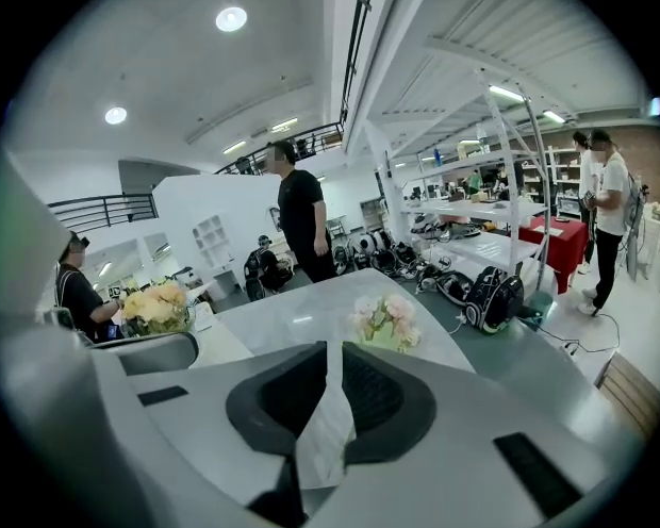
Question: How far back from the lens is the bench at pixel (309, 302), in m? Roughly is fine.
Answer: 0.59

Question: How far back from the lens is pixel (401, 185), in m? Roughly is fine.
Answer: 2.36

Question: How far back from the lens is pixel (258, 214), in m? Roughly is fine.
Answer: 3.45

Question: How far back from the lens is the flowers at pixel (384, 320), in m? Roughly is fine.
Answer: 0.28

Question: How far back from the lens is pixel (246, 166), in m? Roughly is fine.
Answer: 4.56

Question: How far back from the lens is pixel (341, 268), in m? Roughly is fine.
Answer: 2.67

